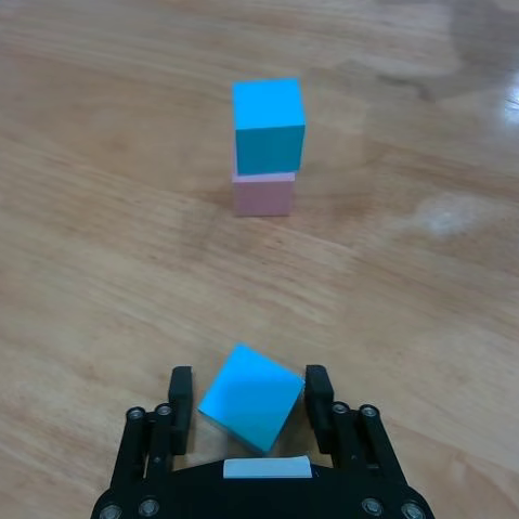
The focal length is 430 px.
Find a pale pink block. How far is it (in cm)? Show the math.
Location: (262, 195)
Opposite edges: (233, 193), (291, 194)
Apparent size = sqrt((291 - 233)^2 + (194 - 193)^2) = 58 px
Real size: about 2.9 cm
Distance = focal length * real size / apparent size = 430 * 2.9 / 58 = 21.5 cm
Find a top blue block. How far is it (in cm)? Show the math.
Location: (267, 103)
Opposite edges: (234, 106), (301, 100)
Apparent size = sqrt((301 - 234)^2 + (106 - 100)^2) = 67 px
Real size: about 2.9 cm
Distance = focal length * real size / apparent size = 430 * 2.9 / 67 = 18.6 cm
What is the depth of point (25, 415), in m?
0.188
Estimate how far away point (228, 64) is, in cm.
28.9
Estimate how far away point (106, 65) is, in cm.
29.8
